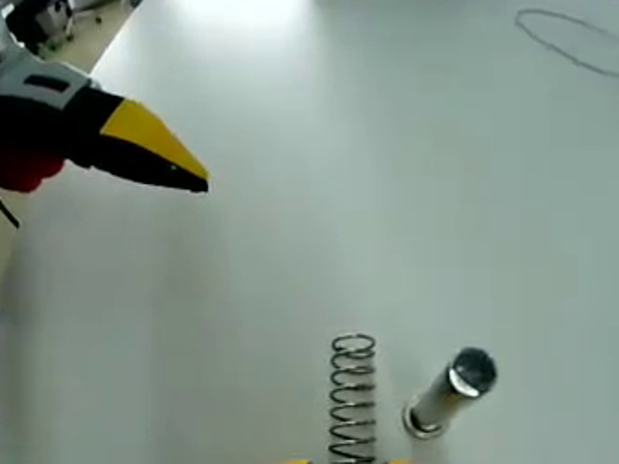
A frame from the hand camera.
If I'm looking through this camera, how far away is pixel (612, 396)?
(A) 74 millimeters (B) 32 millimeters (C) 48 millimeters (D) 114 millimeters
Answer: (D)
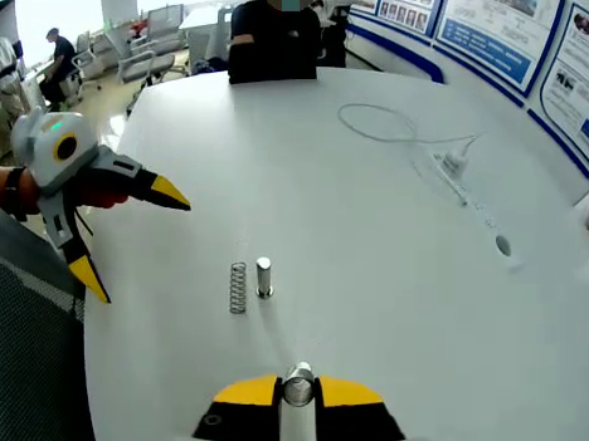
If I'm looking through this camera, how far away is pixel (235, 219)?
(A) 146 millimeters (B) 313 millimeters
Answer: (B)
